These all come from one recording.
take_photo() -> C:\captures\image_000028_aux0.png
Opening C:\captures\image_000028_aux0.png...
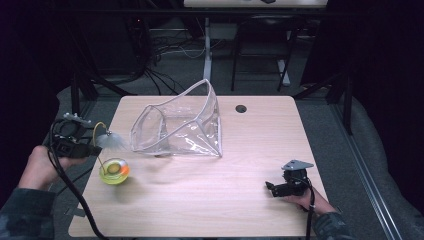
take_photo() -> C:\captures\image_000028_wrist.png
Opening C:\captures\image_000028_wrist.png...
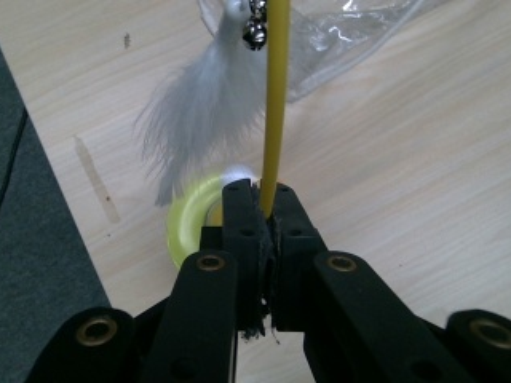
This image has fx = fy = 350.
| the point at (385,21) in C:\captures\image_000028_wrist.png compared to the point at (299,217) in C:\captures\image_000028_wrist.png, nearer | The point at (299,217) in C:\captures\image_000028_wrist.png |
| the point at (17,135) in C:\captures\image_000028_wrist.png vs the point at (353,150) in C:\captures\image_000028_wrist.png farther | The point at (17,135) in C:\captures\image_000028_wrist.png |
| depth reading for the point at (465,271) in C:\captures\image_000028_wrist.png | 306 millimeters |
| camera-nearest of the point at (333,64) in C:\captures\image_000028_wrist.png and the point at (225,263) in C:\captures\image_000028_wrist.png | The point at (225,263) in C:\captures\image_000028_wrist.png |
